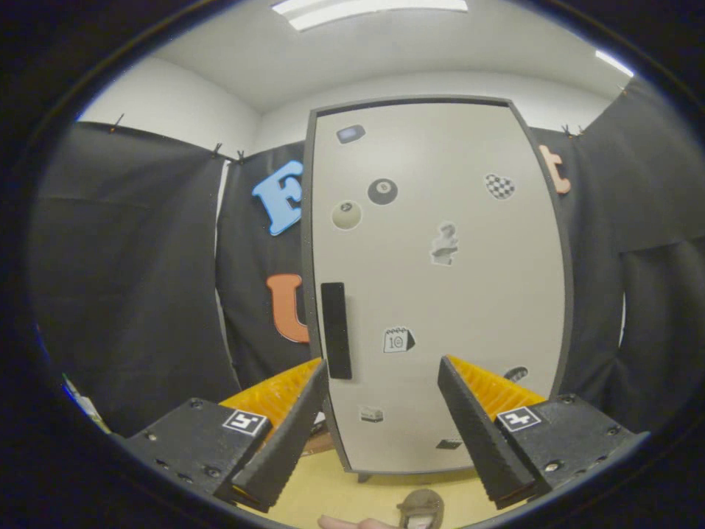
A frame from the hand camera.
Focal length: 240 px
Question: Need depth of point column 239, row 362 from the camera.
Answer: 108.2 cm

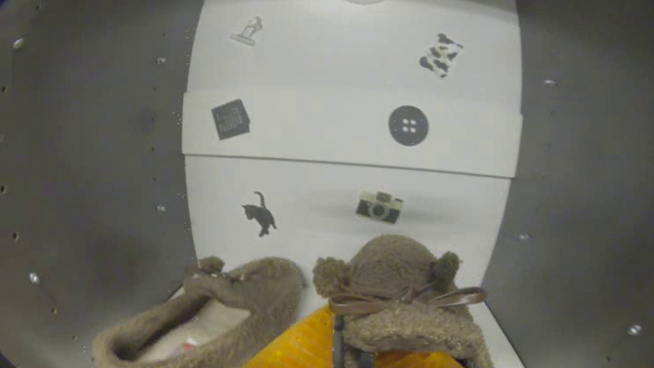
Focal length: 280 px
Question: Need depth of point column 550, row 235 from the camera.
Answer: 17.9 cm

